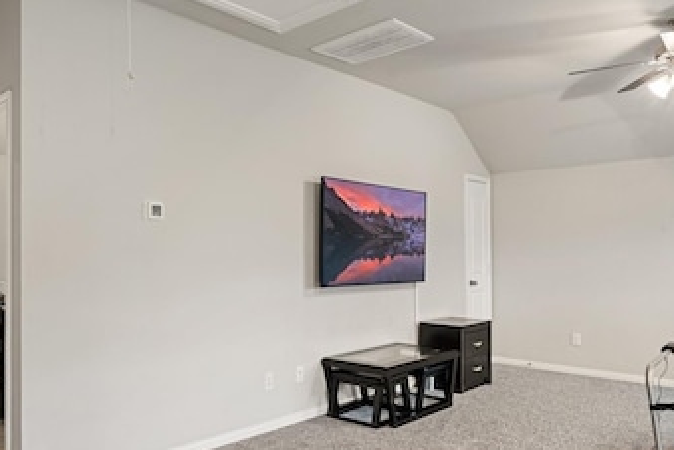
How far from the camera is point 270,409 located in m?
4.12

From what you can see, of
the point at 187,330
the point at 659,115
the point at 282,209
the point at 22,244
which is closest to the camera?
the point at 22,244

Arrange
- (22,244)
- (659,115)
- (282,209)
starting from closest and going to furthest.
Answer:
(22,244) → (282,209) → (659,115)

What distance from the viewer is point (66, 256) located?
303 centimetres

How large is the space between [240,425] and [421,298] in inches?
93.8

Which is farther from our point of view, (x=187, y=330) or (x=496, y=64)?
(x=496, y=64)

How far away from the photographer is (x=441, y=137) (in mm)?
6129

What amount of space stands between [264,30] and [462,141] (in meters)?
3.18

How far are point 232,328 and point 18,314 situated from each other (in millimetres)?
1390

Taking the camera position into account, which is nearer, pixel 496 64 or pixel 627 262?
pixel 496 64

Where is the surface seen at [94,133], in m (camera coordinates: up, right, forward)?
(0.49, -1.33, 3.18)

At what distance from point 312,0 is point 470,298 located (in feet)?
13.8

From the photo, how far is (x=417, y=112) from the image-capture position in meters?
5.78

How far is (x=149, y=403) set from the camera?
133 inches

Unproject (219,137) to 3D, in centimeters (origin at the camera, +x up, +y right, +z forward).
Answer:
(56, -78, 388)

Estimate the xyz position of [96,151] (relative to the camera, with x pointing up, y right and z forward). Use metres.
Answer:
(0.40, -1.32, 3.19)

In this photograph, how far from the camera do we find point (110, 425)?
10.4 ft

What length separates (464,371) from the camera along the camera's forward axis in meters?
5.43

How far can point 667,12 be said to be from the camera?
12.3 feet

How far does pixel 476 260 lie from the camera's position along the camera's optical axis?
6.93 m

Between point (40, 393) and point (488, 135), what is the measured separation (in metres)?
5.05

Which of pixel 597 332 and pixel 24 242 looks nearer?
pixel 24 242

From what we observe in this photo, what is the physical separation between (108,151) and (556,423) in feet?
11.9
